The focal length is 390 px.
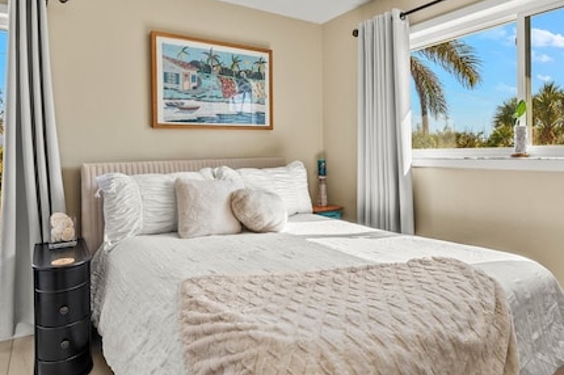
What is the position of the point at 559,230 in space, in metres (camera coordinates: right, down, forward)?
(1.60, 0.24, 2.29)

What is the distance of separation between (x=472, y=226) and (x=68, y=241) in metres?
2.63

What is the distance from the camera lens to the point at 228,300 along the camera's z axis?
1344mm

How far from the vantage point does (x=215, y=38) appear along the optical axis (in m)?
3.22

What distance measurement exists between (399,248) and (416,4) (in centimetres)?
197

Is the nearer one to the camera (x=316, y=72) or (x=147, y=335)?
(x=147, y=335)

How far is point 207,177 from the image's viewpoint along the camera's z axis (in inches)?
107

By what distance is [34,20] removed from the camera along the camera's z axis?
2.37m

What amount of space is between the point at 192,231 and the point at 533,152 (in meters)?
2.17

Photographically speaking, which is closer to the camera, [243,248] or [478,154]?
[243,248]

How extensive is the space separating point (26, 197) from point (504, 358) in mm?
2618

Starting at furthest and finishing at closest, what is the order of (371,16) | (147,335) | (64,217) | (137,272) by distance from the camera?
(371,16) → (64,217) → (137,272) → (147,335)

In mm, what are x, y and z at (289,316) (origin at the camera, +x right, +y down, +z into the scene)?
(21, 389, 1206)

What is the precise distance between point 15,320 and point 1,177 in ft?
2.97

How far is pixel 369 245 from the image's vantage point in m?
2.12

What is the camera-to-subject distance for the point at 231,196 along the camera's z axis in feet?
8.30

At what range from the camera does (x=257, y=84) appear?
3468 mm

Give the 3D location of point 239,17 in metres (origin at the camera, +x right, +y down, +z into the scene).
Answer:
(-0.38, -1.50, 3.33)

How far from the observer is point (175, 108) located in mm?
3046

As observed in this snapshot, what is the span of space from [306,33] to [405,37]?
1.17m

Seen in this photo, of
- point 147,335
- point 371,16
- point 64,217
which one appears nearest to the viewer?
point 147,335

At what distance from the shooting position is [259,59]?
11.3ft

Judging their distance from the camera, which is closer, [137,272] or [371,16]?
[137,272]
